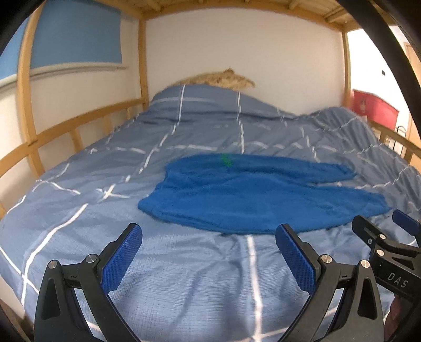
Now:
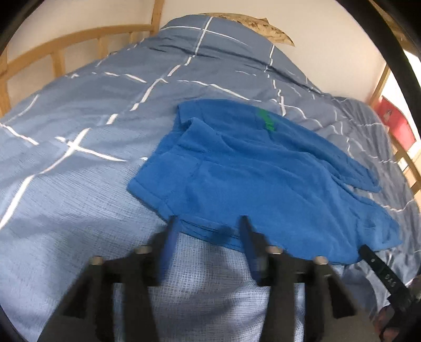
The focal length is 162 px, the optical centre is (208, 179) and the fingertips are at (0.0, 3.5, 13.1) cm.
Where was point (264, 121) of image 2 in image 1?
[223, 161]
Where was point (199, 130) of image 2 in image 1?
[173, 177]
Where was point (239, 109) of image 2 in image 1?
[205, 159]
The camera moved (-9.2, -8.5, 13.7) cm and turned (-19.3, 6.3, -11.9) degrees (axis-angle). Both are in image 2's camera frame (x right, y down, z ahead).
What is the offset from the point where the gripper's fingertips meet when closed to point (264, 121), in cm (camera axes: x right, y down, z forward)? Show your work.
Match in image 1: (223, 161)
Lens distortion: too large to triangulate
Depth by eye ≈ 29.7 cm
Right of the camera ≈ 11.2 cm
Down from the camera ≈ -11.5 cm
Offset = (right, down, depth) − fingertips = (11.2, -11.5, 29.7) − (0.0, 3.5, 13.1) = (11.2, -15.0, 16.6) cm
Between the fingers? no
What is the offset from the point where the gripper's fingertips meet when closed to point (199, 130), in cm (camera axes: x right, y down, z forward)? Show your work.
Match in image 1: (173, 177)
Lens distortion: small
With the camera's turn undone = (173, 177) rotated by (19.3, -6.3, 11.9) degrees = (158, 109)
Shift in x = 158 − 199 = -41 px
Pixels from centre = 158 − 208 = -50 px
Depth = (focal length × move right − pixels from centre × move ahead) ÷ shift = (162 × (-9.2) − (-50) × 13.7) ÷ (-41) = (-1490.4 − (-685)) ÷ (-41) = -805.4 ÷ (-41) = 19.6 cm
Right of the camera = (x − centre x) × depth ÷ focal length = (199 − 208) × 19.6 ÷ 162 = -1.1 cm
Down from the camera = (y − centre y) × depth ÷ focal length = (130 − 179) × 19.6 ÷ 162 = -5.9 cm
Offset = (right, down, depth) − fingertips = (-1.1, -5.9, 19.6) − (0.0, 3.5, 13.1) = (-1.1, -9.4, 6.5) cm
Between the fingers? no
